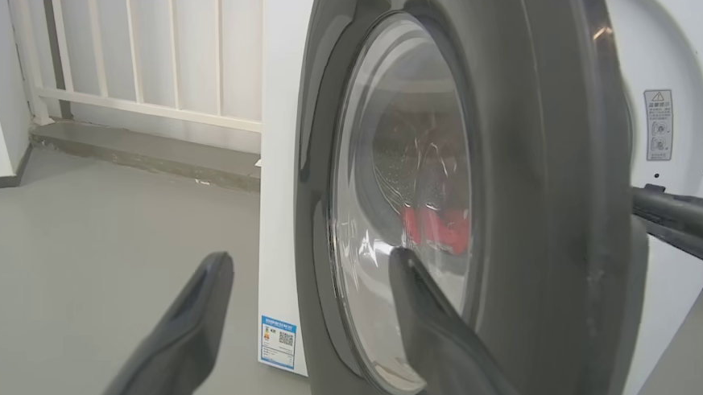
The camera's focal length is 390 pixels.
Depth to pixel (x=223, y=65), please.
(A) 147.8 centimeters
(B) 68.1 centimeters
(A) 147.8 centimeters

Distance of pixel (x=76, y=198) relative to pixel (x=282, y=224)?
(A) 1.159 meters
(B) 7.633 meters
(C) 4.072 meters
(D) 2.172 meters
(A) 1.159 meters

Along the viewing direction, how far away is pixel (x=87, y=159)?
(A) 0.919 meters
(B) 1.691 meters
(B) 1.691 meters

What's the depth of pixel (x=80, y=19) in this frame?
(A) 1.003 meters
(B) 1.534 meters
(B) 1.534 meters

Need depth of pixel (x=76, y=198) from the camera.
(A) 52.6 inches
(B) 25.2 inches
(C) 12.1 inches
(A) 52.6 inches

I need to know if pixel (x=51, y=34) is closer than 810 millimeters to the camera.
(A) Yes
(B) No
(B) No

